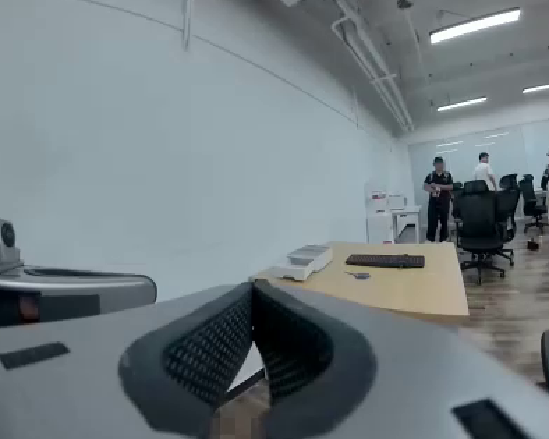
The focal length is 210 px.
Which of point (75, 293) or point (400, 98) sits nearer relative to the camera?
point (75, 293)

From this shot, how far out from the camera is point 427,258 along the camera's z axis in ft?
3.631

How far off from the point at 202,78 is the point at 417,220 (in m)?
3.802

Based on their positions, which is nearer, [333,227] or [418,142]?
[333,227]

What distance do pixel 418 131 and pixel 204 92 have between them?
5.792 metres

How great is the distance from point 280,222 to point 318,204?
522mm

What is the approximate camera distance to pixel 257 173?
1.225m

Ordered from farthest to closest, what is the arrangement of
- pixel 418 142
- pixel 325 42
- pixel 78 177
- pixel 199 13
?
pixel 418 142, pixel 325 42, pixel 199 13, pixel 78 177

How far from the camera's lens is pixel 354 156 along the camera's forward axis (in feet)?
8.159

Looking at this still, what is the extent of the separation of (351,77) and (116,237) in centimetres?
356.1

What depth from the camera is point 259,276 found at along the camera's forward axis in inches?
46.11

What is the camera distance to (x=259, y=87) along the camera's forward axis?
1.236m

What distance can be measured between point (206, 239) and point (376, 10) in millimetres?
3400

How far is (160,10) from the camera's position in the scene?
65.1 cm

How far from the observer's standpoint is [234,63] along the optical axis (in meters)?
1.060

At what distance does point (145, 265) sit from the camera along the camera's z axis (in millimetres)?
769

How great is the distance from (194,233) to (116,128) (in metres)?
0.560

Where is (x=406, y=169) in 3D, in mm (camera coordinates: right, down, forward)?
(3572, -1223, 5110)

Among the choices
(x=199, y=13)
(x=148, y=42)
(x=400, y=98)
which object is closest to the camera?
(x=148, y=42)

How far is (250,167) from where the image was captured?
1181 mm

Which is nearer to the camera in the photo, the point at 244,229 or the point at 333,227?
the point at 244,229

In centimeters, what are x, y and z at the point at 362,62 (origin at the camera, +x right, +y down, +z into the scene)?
(110.5, -181.2, 197.4)

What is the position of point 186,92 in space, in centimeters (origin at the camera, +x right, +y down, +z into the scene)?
(-43.0, -60.6, 84.4)
